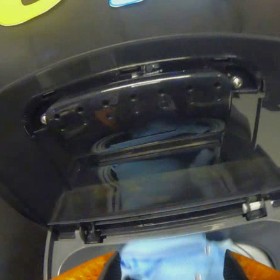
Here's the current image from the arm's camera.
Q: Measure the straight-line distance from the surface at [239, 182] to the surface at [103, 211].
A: 19.0 cm.
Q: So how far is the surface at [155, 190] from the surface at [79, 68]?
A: 18.2 cm.
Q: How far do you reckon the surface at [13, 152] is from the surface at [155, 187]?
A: 18.3 cm.
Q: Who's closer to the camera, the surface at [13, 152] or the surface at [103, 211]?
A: The surface at [13, 152].
